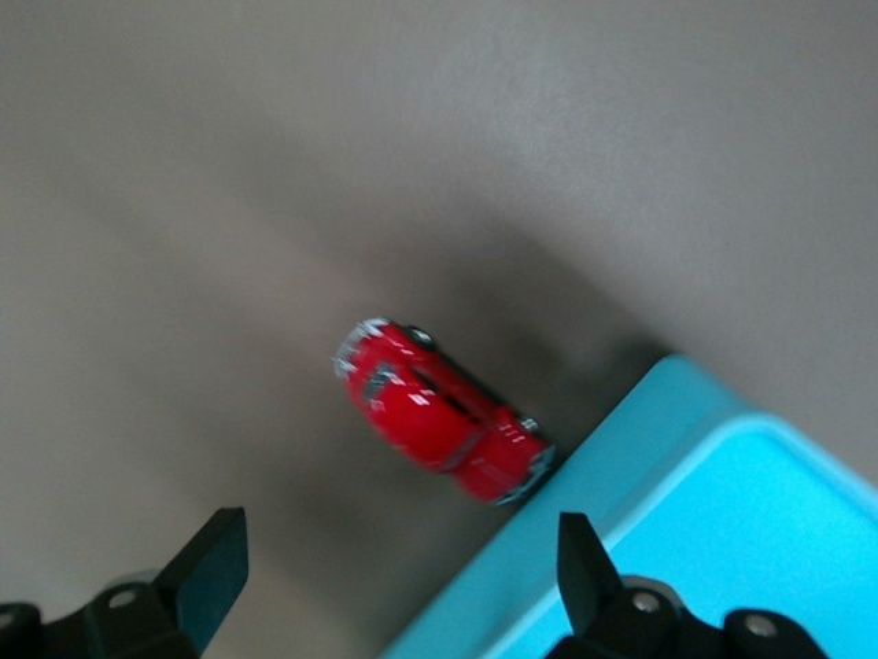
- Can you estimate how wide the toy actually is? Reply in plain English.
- Somewhere near 2.0 inches.
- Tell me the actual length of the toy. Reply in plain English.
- Roughly 4.8 inches.
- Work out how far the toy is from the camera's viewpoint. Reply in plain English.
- About 9.5 inches from the camera.
